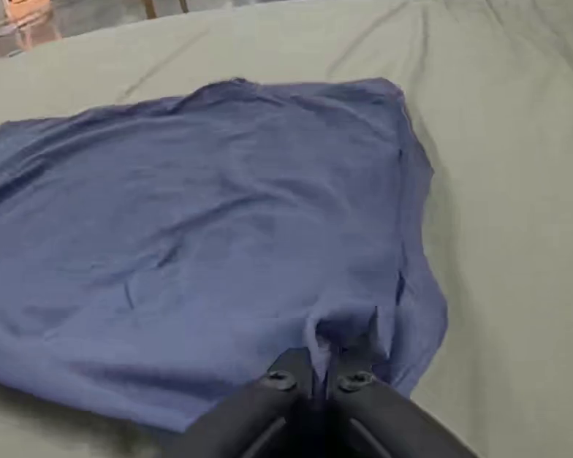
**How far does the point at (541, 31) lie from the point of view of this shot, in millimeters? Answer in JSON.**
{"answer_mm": 597}

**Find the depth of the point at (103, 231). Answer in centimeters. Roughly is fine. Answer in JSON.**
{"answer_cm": 35}

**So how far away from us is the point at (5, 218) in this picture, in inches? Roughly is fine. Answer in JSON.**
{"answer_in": 16}

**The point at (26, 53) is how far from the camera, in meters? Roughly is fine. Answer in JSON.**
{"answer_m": 1.10}

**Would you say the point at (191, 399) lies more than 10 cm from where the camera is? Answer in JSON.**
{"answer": true}

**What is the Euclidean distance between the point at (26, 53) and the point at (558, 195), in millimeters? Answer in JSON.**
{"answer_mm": 1449}

